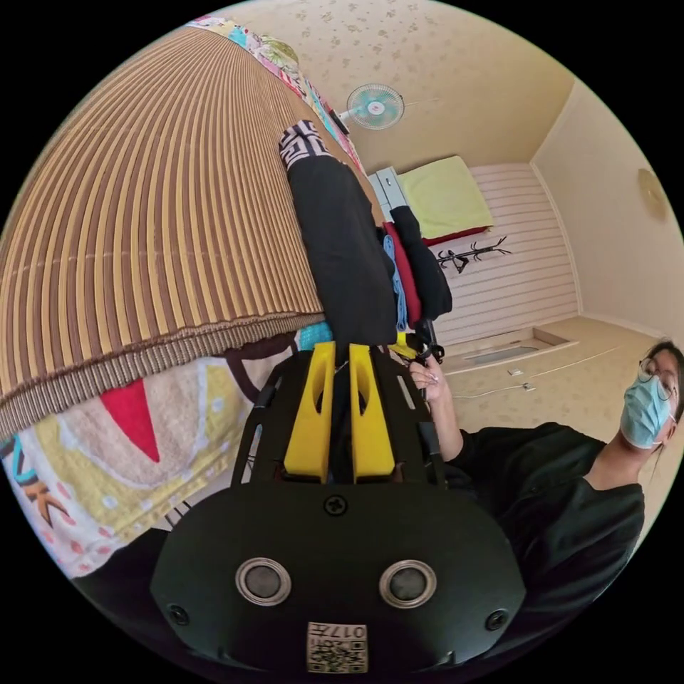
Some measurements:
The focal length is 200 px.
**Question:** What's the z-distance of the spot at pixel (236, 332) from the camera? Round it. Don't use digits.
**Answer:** Twelve centimetres

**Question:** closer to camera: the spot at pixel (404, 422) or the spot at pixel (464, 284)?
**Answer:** The spot at pixel (404, 422)

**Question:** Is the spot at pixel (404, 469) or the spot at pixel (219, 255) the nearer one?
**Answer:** The spot at pixel (404, 469)

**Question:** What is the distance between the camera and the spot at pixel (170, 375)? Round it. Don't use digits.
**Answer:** Eight centimetres

